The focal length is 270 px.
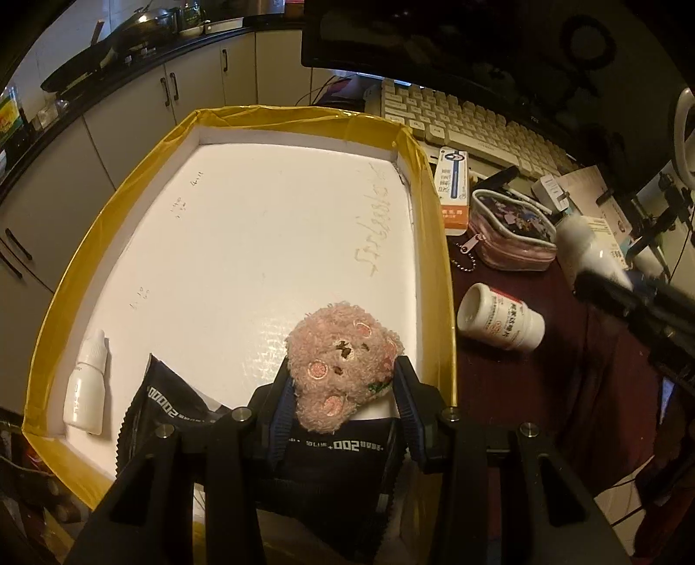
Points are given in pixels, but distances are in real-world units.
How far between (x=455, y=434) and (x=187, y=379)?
13.3 centimetres

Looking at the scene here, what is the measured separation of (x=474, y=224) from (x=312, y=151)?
162mm

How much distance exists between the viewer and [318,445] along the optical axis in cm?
9.4

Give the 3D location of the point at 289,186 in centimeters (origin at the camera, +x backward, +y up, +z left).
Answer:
(-20.2, 8.8, 4.7)

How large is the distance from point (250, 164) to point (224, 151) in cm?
4.2

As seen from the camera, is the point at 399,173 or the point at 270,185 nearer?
the point at 270,185

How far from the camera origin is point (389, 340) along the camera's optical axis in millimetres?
114

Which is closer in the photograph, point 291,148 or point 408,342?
point 408,342

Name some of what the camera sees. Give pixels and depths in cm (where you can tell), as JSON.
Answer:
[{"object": "pink plush bear", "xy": [343, 365], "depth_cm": 10.4}, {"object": "red label", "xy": [499, 321], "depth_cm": 13.6}, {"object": "yellow-rimmed white box", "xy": [424, 195], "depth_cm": 17.5}, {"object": "dark foil packet", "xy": [182, 404], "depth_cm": 9.1}, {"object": "small white dropper bottle", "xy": [87, 387]}]

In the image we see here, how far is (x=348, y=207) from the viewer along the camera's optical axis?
19.7cm

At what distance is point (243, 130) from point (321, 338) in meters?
0.233

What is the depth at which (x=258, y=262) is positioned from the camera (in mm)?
164

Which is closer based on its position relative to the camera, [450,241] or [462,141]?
[450,241]

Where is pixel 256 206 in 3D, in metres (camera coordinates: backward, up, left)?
(-0.188, 0.067, 0.069)

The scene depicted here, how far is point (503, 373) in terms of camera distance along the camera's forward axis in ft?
0.504

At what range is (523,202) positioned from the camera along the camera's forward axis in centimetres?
21.7

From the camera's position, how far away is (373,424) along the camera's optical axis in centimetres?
10.3

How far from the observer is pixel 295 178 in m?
0.208
